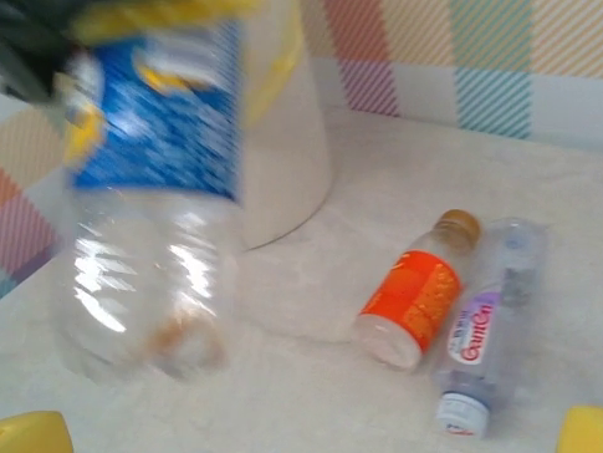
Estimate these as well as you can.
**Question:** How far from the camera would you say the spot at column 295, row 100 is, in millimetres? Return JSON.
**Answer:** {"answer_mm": 483}

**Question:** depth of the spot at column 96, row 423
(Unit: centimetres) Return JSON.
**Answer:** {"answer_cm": 43.9}

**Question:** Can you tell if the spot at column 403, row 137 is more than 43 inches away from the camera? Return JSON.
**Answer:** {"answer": false}

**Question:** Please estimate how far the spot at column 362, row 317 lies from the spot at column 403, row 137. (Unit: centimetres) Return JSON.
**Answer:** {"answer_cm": 32.8}

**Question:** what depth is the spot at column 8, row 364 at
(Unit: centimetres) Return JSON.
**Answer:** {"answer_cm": 53.6}

